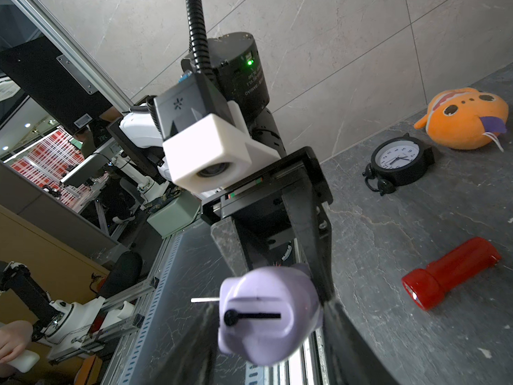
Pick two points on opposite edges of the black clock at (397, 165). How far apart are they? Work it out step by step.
True size ≈ 10.7 cm
Edges: (386, 141), (407, 184)
Apparent size = √((407 - 386)² + (184 - 141)²) = 48 px
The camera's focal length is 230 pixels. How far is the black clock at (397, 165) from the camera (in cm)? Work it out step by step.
Distance = focal length · true size / apparent size = 230 · 10.7 / 48 = 51.3 cm
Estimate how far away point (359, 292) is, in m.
0.389
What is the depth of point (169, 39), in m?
0.563
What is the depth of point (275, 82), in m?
0.642
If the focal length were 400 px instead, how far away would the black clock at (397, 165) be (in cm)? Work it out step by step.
Distance = focal length · true size / apparent size = 400 · 10.7 / 48 = 89.2 cm
